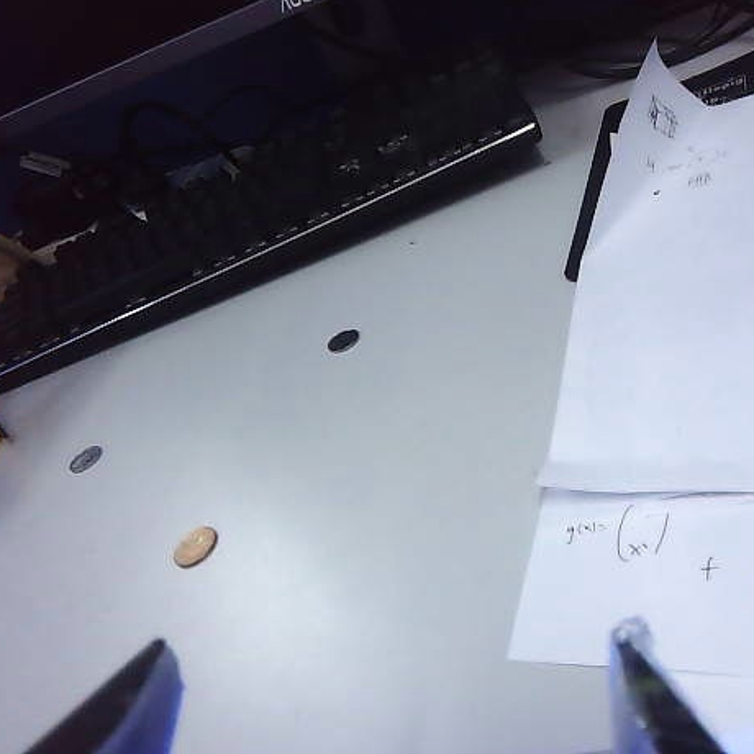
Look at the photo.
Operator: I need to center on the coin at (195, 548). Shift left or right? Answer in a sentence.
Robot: Pretty sure it's left.
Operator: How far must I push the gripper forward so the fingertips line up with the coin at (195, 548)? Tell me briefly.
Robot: 17.2 cm forward.
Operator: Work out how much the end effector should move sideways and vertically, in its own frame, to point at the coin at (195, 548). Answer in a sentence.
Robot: You'd move 11.2 cm left and 16.1 cm down.
